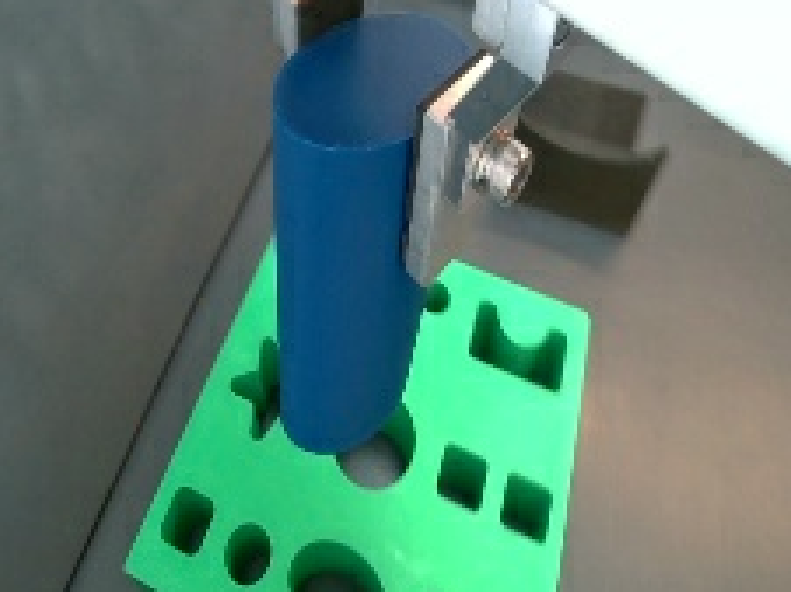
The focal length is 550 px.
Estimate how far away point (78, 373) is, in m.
0.370
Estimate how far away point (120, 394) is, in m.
0.389
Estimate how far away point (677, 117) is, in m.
0.539
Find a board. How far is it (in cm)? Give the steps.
Location: (253, 474)
Edges: (167, 469), (566, 521)
Size in pixels = sqrt((566 - 167)**2 + (521 - 469)**2) = 402 px
Physical size ~ 23.9 cm
Depth = focal length * physical size / size in pixels = 550 * 23.9 / 402 = 32.7 cm
